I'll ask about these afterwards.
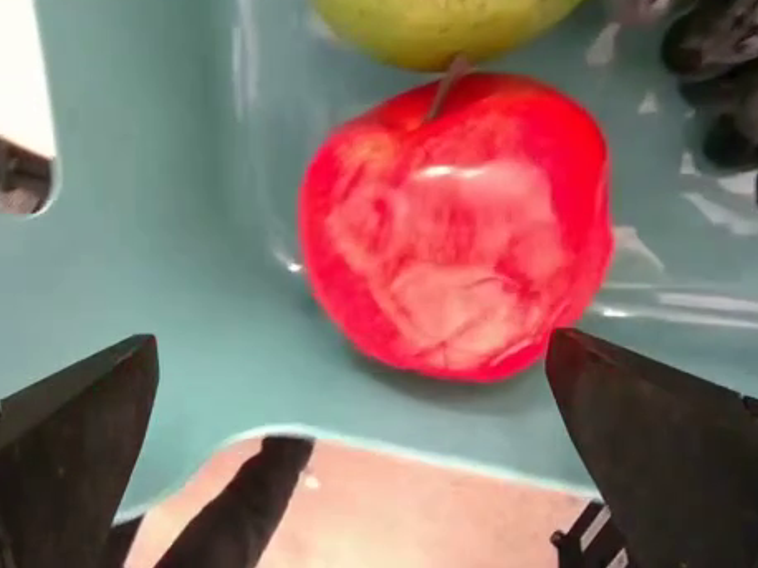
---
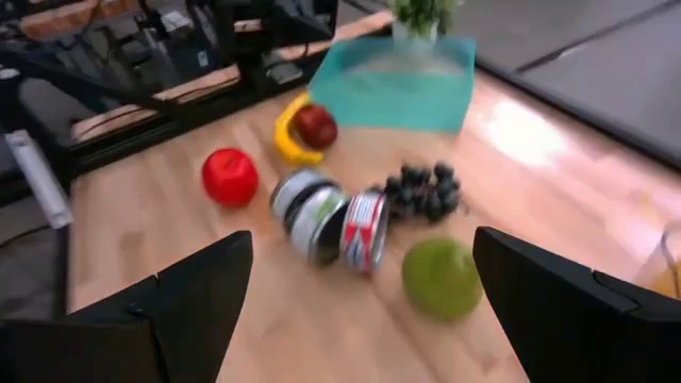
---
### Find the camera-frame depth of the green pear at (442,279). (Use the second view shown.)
Approximately 12.1 inches.

